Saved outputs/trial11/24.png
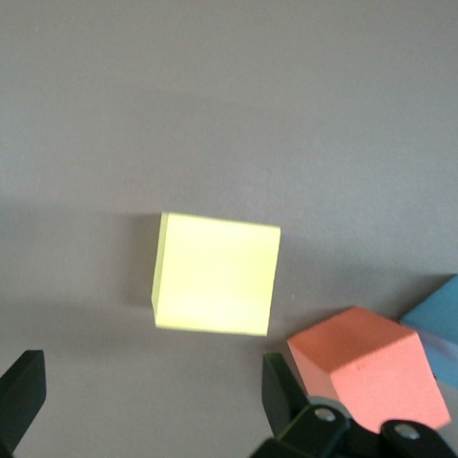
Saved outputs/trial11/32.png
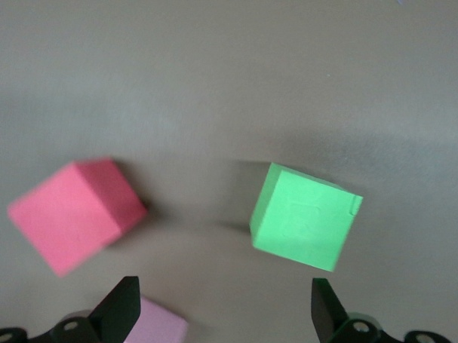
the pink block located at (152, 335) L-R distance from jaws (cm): left 6.8
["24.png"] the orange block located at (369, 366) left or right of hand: right
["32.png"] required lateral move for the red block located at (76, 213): left
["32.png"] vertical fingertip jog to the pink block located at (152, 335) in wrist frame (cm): down 7.3
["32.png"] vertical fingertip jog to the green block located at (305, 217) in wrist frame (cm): up 3.4
